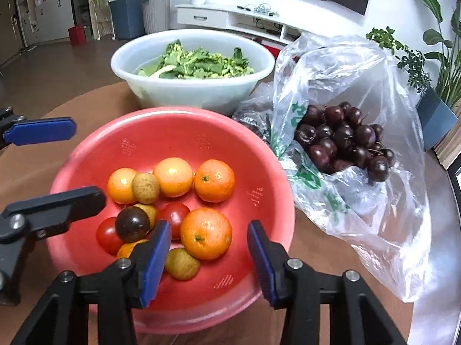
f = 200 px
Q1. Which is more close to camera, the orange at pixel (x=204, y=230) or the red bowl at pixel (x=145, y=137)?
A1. The orange is nearer.

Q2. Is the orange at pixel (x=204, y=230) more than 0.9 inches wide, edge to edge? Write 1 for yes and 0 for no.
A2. 1

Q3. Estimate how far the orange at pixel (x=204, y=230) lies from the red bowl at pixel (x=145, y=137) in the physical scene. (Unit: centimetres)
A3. My estimate is 11.7 centimetres.

